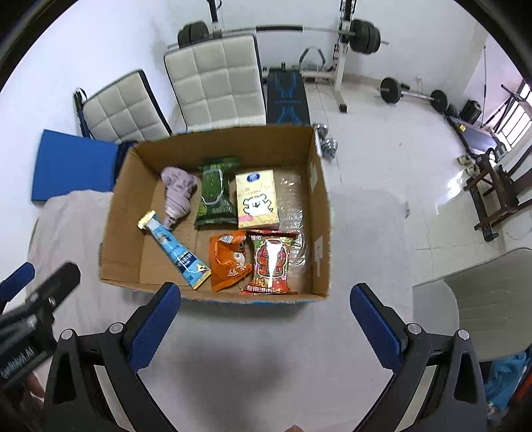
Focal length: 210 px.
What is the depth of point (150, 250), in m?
0.340
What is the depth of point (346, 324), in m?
0.282
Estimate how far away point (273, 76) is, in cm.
134.9
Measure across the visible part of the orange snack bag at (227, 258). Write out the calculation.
True size ~ 7.7 cm
Edges: (222, 234), (233, 284)
Size in the image = sqrt((233 - 222)**2 + (284 - 234)**2) = 51 px
